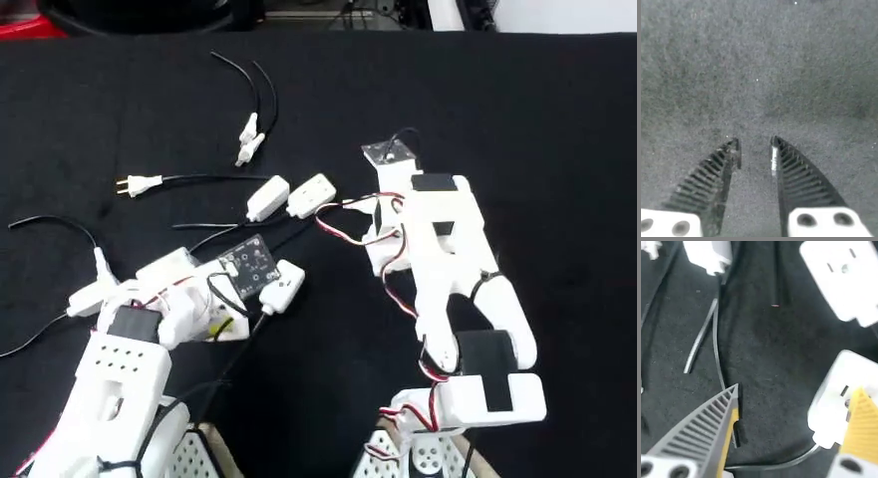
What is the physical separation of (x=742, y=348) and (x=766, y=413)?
5.8 cm

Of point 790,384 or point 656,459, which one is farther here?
point 790,384

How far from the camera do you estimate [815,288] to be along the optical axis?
153mm

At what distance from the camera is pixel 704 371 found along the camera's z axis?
0.208 m

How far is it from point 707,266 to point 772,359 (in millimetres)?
94

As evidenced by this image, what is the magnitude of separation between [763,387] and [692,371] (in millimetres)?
76

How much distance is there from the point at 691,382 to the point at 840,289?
0.512 feet

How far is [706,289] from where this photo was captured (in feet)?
0.645

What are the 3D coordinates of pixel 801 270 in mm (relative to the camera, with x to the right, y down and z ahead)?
(29, -62, 156)

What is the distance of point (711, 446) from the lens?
0.293 ft

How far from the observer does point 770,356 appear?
178 millimetres

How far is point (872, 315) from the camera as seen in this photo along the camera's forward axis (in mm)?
128

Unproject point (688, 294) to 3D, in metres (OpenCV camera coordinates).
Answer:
(-0.065, -0.060, 0.207)

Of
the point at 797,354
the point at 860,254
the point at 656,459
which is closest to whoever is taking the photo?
the point at 656,459

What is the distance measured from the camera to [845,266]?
0.127 m

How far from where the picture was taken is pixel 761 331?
179 mm

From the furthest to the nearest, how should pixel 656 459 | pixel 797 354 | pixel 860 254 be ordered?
pixel 797 354 > pixel 860 254 > pixel 656 459

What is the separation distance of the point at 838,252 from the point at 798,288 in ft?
0.122

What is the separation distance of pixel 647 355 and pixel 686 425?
0.173 meters

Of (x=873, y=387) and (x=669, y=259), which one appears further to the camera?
(x=669, y=259)

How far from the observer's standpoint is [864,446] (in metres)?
0.090

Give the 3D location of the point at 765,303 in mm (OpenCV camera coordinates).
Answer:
(4, -44, 173)
